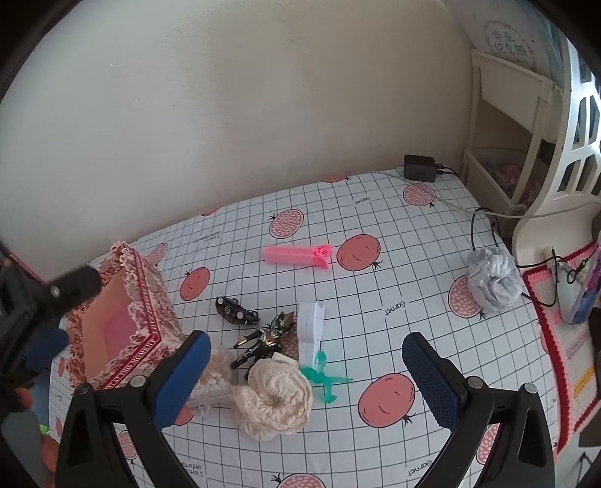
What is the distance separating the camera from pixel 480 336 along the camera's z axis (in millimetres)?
208

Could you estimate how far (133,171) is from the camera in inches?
17.07

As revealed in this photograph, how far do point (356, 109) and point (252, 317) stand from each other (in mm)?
445

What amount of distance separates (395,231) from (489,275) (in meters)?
0.159

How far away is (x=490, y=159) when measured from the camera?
340 mm

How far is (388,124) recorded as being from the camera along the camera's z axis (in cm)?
40.6

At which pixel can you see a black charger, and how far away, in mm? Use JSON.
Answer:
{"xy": [421, 168], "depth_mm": 363}

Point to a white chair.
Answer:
(556, 180)

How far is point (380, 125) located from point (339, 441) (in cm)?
54.7

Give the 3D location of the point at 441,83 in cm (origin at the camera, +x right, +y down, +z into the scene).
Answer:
(25.8, -32.9, 27.7)

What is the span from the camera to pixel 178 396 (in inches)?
2.64

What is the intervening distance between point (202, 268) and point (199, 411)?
0.863ft

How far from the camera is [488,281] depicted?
238 millimetres

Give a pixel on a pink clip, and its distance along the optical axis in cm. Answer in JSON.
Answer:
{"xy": [297, 255], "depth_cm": 34.6}

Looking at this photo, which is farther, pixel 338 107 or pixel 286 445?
pixel 338 107

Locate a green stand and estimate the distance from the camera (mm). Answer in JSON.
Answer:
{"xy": [325, 377], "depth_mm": 247}

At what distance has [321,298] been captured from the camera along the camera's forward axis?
0.308m

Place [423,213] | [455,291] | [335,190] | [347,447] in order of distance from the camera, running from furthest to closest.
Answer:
[335,190]
[423,213]
[455,291]
[347,447]

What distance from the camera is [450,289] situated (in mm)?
255

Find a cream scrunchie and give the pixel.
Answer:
(276, 394)

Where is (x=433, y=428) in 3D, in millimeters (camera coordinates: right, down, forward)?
(141, 182, 172)

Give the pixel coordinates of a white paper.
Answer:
[312, 327]

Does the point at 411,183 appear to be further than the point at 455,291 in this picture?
Yes
